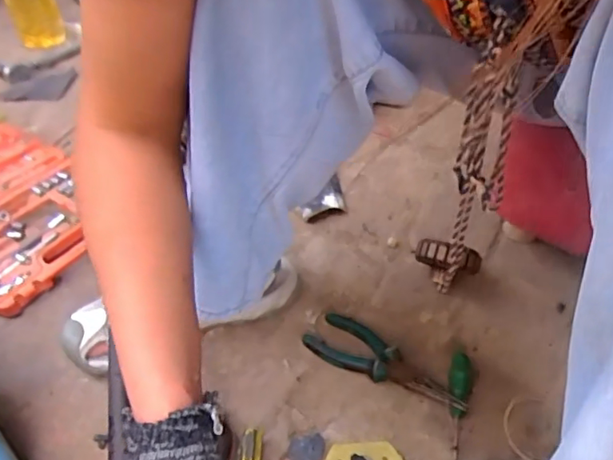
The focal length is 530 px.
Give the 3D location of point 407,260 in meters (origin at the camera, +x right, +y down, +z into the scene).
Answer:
(0.137, 0.042, 0.703)

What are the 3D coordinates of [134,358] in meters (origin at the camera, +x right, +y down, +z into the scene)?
(-0.103, 0.077, 0.320)

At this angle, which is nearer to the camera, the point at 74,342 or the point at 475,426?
the point at 475,426

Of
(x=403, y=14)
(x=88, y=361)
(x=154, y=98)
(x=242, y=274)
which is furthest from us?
(x=88, y=361)

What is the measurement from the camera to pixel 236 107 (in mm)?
348

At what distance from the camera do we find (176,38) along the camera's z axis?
32.7cm

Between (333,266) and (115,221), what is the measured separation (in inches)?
15.41

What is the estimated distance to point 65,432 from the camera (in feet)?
1.801

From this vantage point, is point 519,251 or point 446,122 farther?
point 446,122

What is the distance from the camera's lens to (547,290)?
0.642 meters

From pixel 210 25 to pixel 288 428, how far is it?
1.301ft

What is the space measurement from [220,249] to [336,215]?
1.197 feet

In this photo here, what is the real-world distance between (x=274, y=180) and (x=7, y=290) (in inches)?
18.08

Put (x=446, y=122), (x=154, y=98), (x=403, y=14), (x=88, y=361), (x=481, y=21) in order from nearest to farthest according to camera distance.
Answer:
(x=481, y=21)
(x=403, y=14)
(x=154, y=98)
(x=88, y=361)
(x=446, y=122)

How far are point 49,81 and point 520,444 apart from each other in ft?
3.776

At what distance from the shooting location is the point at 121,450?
19.07 inches

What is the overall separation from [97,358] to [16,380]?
0.308 feet

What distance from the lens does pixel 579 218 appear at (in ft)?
1.842

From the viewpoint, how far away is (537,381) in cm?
56.1

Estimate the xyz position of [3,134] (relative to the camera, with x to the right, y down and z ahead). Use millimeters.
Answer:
(-539, -170, 966)

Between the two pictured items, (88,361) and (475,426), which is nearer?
(475,426)

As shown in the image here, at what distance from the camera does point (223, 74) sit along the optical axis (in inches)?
12.97

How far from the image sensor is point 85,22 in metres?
0.339
